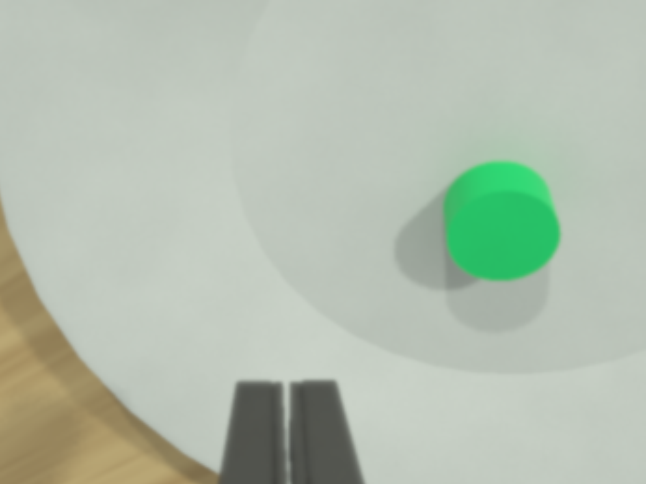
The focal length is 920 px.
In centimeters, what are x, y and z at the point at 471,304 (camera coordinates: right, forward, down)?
(3.4, 21.5, 1.4)

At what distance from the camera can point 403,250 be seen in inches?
8.14

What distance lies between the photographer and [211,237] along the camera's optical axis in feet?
0.667

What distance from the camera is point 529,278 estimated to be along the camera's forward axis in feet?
0.688

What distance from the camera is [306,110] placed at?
18.7cm

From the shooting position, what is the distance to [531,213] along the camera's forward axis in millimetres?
185

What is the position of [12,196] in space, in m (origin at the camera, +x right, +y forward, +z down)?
(-0.064, 0.183, -0.009)

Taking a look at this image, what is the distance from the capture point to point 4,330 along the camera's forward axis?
0.764 feet

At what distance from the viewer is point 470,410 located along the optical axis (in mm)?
230

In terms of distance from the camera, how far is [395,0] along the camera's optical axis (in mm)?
173

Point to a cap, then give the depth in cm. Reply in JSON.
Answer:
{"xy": [501, 222], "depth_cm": 18.7}

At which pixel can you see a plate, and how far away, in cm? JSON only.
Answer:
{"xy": [417, 32], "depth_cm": 17.7}
